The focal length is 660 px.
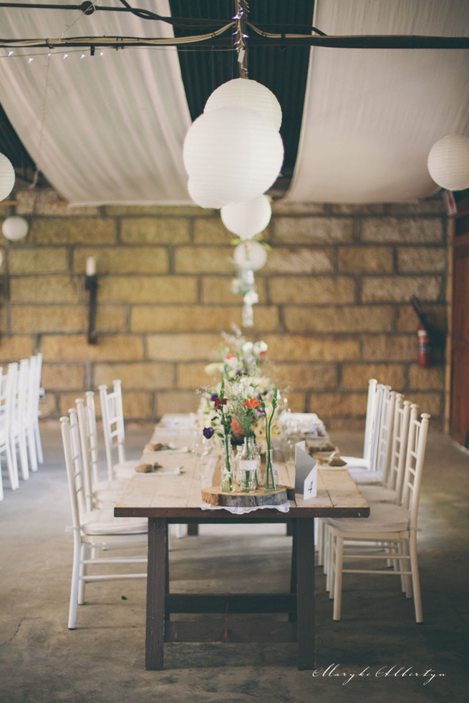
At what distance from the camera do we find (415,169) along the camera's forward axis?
6.31 metres

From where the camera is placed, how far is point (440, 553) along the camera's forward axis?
13.0 ft

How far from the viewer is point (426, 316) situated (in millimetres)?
7574

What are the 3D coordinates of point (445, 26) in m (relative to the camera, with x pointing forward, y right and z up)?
(4.31, 1.38, 2.13)

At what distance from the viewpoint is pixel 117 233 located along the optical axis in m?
7.55

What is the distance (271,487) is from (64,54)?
3.84 metres

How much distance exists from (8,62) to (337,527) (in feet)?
13.8

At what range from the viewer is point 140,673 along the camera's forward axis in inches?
104

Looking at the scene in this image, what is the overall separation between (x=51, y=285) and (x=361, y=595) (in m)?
5.43

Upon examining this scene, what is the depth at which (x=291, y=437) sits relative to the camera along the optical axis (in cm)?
354

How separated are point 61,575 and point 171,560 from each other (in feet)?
2.09

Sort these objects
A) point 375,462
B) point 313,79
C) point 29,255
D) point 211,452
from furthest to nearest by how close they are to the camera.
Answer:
1. point 29,255
2. point 313,79
3. point 375,462
4. point 211,452

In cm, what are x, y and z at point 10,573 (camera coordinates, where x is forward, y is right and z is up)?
(368, -126, -124)

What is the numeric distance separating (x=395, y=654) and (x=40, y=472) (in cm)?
395

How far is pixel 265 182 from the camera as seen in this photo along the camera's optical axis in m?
2.63

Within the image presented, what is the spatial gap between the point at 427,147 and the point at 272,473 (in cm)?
419

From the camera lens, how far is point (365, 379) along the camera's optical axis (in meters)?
7.60

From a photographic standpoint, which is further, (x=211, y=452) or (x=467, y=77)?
(x=467, y=77)

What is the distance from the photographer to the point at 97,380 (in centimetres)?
764

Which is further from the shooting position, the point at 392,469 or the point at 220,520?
the point at 392,469

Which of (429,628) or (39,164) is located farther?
(39,164)

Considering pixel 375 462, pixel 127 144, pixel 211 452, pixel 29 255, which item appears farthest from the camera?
pixel 29 255

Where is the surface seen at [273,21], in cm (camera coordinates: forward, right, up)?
(496, 29, 249)
